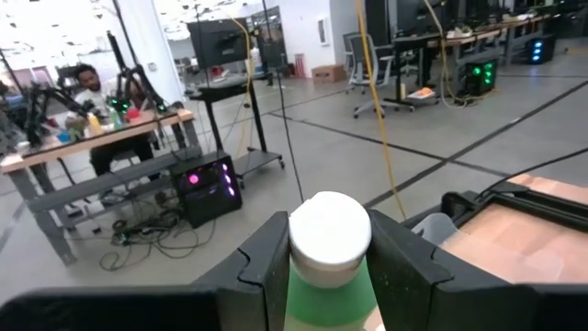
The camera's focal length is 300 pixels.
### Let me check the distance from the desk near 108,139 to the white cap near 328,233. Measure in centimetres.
approx. 244.0 centimetres

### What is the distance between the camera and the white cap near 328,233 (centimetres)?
approx. 9.0 centimetres

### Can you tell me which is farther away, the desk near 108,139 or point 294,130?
point 294,130

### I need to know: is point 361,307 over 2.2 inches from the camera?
yes

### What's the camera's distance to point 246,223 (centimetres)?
approx. 235.5 centimetres

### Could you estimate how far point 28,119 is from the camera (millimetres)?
approx. 2112 millimetres

